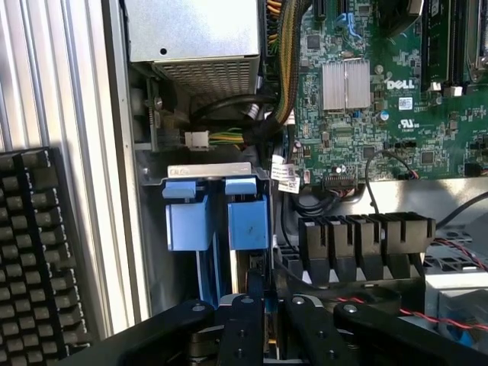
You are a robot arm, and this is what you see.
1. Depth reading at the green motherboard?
Estimated at 0.291 metres.
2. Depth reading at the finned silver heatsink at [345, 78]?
Estimated at 0.277 metres.
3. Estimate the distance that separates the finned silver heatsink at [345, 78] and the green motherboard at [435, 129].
About 0.105 metres, straight-line.
